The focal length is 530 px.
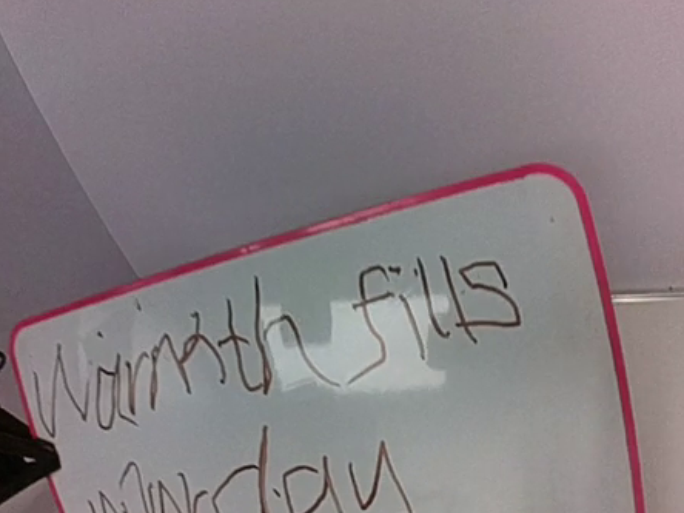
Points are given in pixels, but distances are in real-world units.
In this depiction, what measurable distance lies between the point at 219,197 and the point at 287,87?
0.216m

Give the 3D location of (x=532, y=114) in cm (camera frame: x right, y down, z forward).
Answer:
(18.5, -14.1, 48.6)

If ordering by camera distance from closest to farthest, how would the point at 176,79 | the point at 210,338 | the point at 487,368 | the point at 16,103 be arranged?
the point at 487,368
the point at 210,338
the point at 176,79
the point at 16,103

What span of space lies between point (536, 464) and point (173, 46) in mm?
592

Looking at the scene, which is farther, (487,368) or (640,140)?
(640,140)

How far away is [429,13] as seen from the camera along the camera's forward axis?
46.5 cm

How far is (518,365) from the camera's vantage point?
0.265 meters

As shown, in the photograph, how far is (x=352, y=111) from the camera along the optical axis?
0.565m

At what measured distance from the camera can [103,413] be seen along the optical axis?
1.122 ft

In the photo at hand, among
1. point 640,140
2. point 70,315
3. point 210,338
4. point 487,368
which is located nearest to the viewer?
point 487,368

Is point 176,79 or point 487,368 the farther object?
point 176,79

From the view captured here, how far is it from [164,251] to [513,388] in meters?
0.713

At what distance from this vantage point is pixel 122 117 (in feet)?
2.312

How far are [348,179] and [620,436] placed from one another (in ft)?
1.454

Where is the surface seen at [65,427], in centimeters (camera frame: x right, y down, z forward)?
(-21.2, 12.7, 35.3)

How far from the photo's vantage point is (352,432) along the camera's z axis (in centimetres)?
29.4

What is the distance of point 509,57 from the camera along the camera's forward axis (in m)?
0.461

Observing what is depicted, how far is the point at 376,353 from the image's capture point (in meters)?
0.291

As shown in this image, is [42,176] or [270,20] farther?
[42,176]

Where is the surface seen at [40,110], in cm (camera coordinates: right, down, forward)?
(-49.9, -24.7, 76.5)

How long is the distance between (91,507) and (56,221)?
577mm

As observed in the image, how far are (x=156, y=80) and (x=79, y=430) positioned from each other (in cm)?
46.3

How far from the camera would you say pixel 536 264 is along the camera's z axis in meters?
0.264
